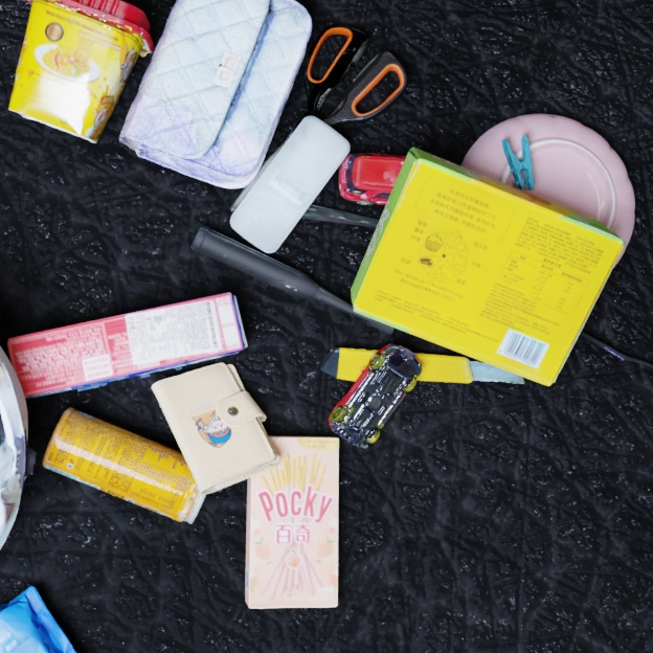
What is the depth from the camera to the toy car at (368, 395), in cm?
91.4
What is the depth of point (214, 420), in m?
0.86
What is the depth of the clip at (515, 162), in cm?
93.6
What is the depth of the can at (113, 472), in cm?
86.8
